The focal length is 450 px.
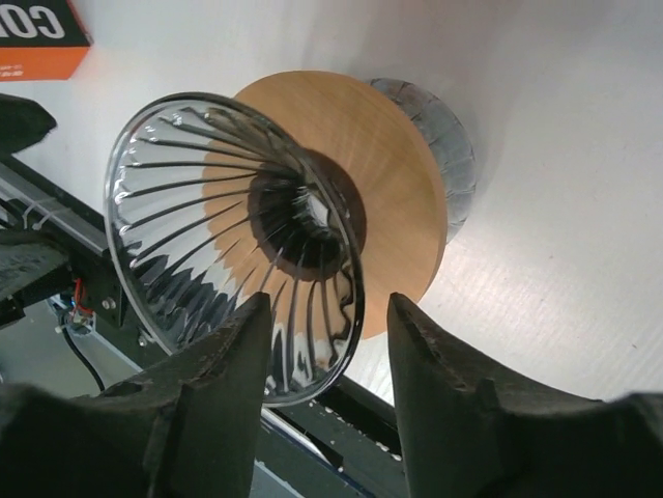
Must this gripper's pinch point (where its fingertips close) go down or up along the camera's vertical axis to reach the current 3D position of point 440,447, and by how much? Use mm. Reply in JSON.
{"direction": "down", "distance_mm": 19}

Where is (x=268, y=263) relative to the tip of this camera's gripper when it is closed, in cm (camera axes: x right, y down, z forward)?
(-2.8, -1.0, 5.7)

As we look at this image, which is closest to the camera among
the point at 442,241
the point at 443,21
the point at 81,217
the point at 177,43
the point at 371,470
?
the point at 442,241

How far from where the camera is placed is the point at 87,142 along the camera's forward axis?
16.63 inches

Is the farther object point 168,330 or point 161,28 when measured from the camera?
point 161,28

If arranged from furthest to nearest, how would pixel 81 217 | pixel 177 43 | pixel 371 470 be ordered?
pixel 81 217, pixel 371 470, pixel 177 43

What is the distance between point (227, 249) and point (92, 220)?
32.8cm

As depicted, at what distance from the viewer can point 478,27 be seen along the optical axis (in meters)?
0.231

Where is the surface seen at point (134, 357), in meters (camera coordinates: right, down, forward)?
(-0.222, 0.122, 0.501)

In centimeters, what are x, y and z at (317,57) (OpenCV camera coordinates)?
(-0.9, -12.0, 28.0)

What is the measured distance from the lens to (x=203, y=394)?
0.072 m

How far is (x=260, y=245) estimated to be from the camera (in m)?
0.208

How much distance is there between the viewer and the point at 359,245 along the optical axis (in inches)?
7.17

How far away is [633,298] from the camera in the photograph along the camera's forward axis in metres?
0.235

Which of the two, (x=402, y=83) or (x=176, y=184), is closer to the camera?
(x=176, y=184)

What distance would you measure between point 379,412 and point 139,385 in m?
0.308

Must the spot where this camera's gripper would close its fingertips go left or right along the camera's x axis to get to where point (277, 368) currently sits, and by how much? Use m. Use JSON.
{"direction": "left", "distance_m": 0.020}

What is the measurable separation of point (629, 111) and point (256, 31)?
22.5cm

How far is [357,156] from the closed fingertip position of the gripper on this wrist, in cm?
5.8

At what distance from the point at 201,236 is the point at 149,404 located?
0.483 ft

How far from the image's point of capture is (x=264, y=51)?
0.297 m

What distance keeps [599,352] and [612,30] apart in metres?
0.169

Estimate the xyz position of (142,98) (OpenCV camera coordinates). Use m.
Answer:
(-0.156, -0.124, 0.367)

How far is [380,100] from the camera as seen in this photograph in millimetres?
163

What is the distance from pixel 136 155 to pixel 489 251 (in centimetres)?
20.0

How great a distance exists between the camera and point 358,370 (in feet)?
1.149

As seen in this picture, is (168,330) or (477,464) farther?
(168,330)
